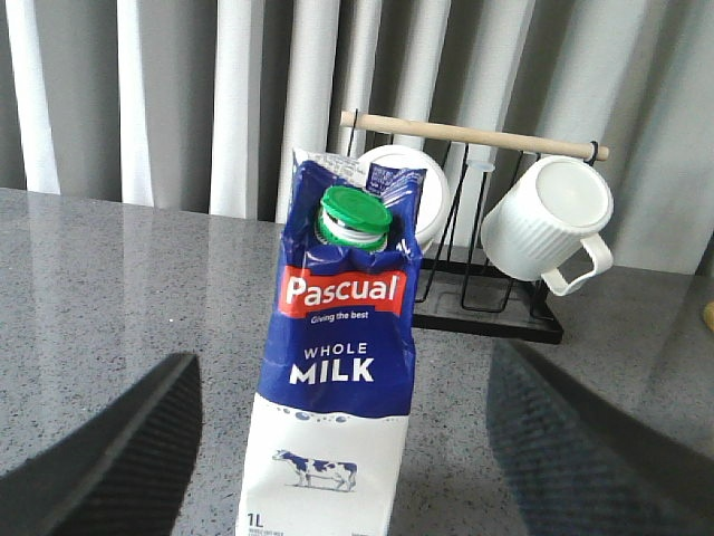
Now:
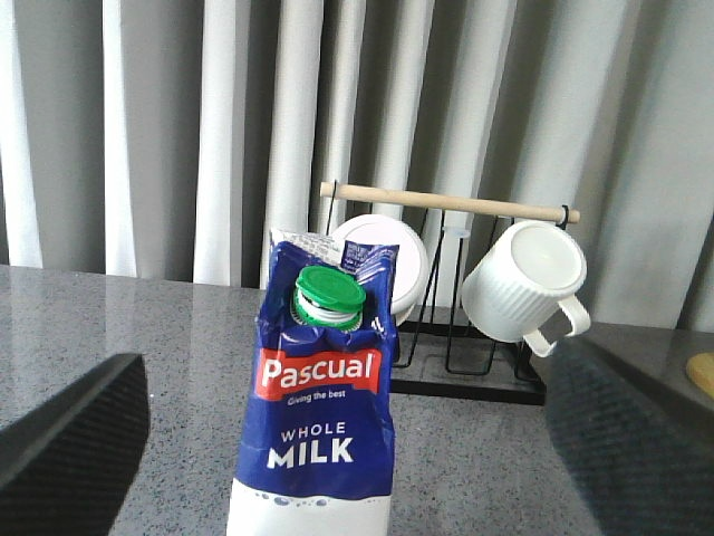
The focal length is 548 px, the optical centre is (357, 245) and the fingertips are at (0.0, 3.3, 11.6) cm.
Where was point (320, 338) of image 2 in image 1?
[345, 258]
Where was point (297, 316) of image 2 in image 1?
[321, 236]
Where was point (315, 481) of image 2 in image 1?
[335, 398]
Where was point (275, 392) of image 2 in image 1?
[298, 310]
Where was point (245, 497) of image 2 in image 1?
[267, 411]
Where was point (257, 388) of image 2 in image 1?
[281, 304]
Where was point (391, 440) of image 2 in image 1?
[411, 362]
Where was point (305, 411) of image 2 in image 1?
[327, 330]
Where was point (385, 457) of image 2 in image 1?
[405, 378]
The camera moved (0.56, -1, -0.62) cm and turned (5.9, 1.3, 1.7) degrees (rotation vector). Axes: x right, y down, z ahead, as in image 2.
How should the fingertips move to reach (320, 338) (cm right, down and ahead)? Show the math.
In image 1: (345, 258)
Lens distortion: small
Corrected for the turn = (345, 258) rotated by (-5.9, -1.3, -1.7) degrees = (334, 315)
Disparity in y = 315 − 338 = -23 px
Pixels from centre = 315 − 245 = 70 px
Depth = (focal length × move down − pixels from centre × move ahead) ÷ disparity = (548 × (-1) − 70 × (-0.62)) ÷ (-23) = (-548 − (-43.4)) ÷ (-23) = -504.6 ÷ (-23) = 21.9 cm
Right of the camera = (x − centre x) × depth ÷ focal length = (320 − 357) × 21.9 ÷ 548 = -1.5 cm
Down from the camera = (y − centre y) × depth ÷ focal length = (338 − 245) × 21.9 ÷ 548 = 3.7 cm
From the fingertips = (right, down, depth) − fingertips = (-1.5, 3.7, 21.9) − (0.0, 3.3, 11.6) = (-1.5, 0.4, 10.3) cm
Is that point where the fingertips would close? no
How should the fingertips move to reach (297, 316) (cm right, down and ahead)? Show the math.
In image 1: (321, 236)
Lens distortion: small
Corrected for the turn = (321, 236) rotated by (-5.9, -1.3, -1.7) degrees = (309, 294)
Disparity in y = 294 − 316 = -22 px
Pixels from centre = 294 − 245 = 49 px
Depth = (focal length × move down − pixels from centre × move ahead) ÷ disparity = (548 × (-1) − 49 × (-0.62)) ÷ (-22) = (-548 − (-30.38)) ÷ (-22) = -517.62 ÷ (-22) = 23.5 cm
Right of the camera = (x − centre x) × depth ÷ focal length = (297 − 357) × 23.5 ÷ 548 = -2.6 cm
Down from the camera = (y − centre y) × depth ÷ focal length = (316 − 245) × 23.5 ÷ 548 = 3.0 cm
From the fingertips = (right, down, depth) − fingertips = (-2.6, 3.0, 23.5) − (0.0, 3.3, 11.6) = (-2.6, -0.3, 11.9) cm
Is that point where the fingertips would close? no
